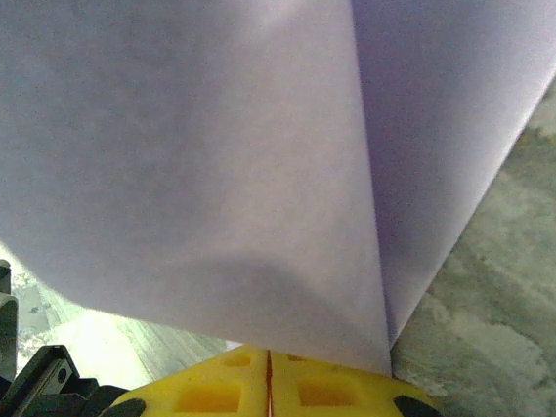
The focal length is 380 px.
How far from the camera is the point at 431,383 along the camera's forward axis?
0.064 meters

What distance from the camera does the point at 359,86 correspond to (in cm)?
5.3

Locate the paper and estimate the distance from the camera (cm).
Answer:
[197, 145], 5.1 cm

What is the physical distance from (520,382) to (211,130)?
55 mm

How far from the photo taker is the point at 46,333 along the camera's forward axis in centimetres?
64.1

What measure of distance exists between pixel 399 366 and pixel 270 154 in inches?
1.79

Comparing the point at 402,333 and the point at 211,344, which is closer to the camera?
the point at 402,333

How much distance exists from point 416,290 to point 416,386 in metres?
0.019

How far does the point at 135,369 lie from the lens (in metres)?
0.227

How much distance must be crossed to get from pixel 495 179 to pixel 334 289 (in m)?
0.027

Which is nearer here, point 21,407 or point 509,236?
point 509,236

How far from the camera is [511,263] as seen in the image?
50mm

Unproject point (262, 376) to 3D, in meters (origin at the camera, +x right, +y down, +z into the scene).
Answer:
(-0.003, 0.032, 0.072)

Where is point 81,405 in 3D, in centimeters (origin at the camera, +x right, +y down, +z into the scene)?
(-7.3, 7.3, 13.7)

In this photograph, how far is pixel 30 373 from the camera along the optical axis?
0.498 ft

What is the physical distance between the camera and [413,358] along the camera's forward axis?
0.066 m

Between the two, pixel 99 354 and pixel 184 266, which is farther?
pixel 99 354

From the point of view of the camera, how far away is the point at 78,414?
0.135 m
